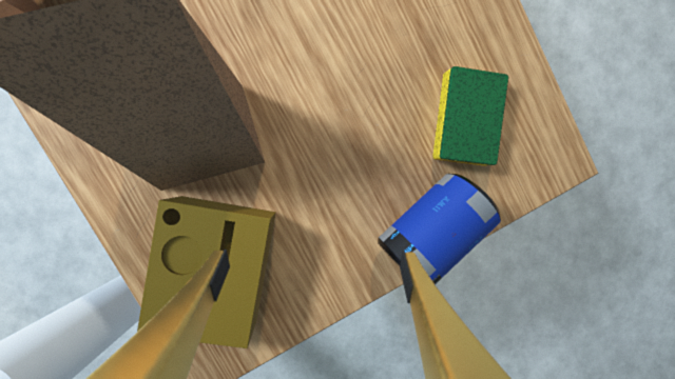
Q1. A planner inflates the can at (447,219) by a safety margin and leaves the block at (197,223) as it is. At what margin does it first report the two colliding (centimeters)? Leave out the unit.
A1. 11.3

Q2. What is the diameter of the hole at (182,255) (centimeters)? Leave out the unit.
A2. 3.7

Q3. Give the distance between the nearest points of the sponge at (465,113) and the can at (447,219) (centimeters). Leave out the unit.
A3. 1.6

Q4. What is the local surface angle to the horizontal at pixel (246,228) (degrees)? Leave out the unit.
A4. 0

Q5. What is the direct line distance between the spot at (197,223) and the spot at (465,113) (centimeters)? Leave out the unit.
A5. 29.9

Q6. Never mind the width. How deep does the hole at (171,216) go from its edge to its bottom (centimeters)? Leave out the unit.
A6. 1.5

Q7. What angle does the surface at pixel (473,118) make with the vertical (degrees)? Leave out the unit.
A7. 90

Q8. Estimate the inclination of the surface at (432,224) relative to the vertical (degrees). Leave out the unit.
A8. 57

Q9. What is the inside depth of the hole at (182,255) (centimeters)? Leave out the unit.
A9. 0.4

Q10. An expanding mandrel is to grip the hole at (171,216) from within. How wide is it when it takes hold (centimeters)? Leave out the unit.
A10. 1.6

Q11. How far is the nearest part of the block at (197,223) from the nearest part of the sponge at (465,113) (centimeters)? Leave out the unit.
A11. 19.1

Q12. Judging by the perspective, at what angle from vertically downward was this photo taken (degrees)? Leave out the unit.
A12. 6

